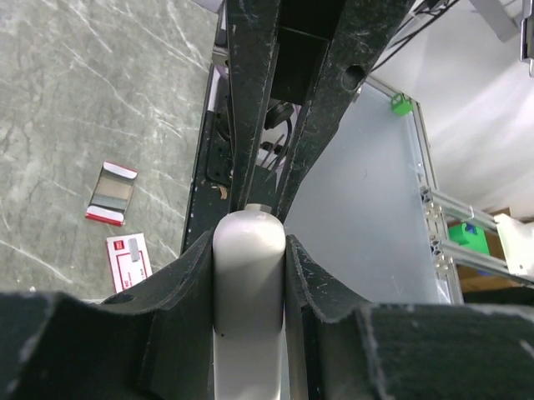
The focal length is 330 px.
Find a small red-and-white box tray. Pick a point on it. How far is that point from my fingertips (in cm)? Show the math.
Where the fingertips would meet: pixel (252, 240), depth ~ 14.9 cm
Small red-and-white box tray: pixel (111, 194), depth ~ 37.3 cm
Forward = object depth - fingertip depth = 37.3 - 14.9 = 22.4 cm
Right of the fingertips ~ -17.2 cm
Down from the fingertips ~ -2.6 cm
Total distance = sqrt(forward**2 + right**2 + down**2) = sqrt(22.4**2 + (-17.2)**2 + (-2.6)**2) = 28.4 cm
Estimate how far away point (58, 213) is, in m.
0.338
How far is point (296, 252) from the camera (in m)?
0.119
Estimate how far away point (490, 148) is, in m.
1.082
